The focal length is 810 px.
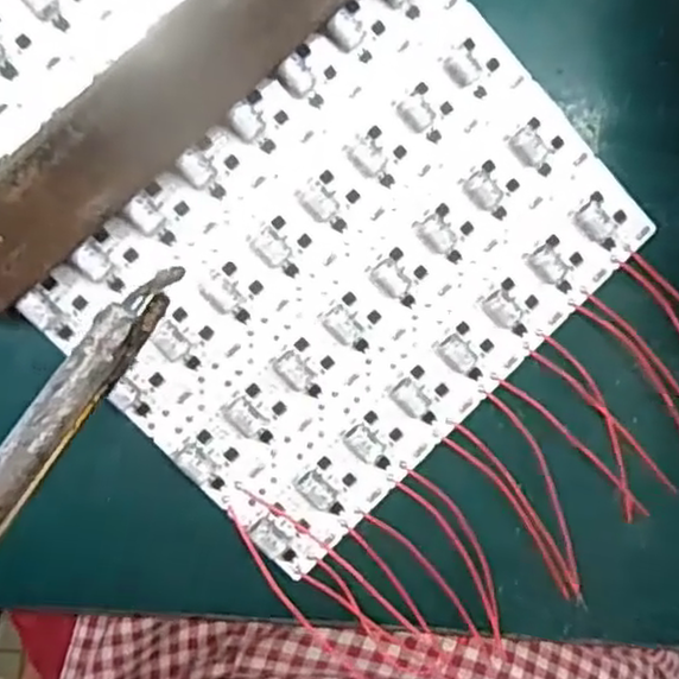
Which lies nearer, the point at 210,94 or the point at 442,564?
the point at 210,94

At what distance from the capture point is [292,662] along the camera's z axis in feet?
1.219

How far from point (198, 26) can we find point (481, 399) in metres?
0.175

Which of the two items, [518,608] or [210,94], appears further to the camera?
[518,608]

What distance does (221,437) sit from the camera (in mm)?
311

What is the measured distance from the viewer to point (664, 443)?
0.337 m

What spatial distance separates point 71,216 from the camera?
28.0 centimetres

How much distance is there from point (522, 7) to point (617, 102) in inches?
2.15

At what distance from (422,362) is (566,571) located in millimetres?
105

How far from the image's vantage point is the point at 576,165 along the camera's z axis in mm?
322

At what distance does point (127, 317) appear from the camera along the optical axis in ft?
0.789

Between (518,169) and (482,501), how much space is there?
0.134 m

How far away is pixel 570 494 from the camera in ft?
1.083

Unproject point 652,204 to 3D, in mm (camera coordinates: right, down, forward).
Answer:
(131, -56, 332)

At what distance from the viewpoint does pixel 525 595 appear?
0.335m

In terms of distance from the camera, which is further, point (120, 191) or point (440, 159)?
point (440, 159)

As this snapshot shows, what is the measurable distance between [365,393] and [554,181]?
0.115m

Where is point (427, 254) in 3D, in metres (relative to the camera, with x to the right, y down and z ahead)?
(0.035, -0.034, 0.317)

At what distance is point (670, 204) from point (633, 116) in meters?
0.040

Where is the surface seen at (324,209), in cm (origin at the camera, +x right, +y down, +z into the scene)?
(-0.5, -4.9, 30.1)

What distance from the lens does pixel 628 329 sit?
33.0 cm
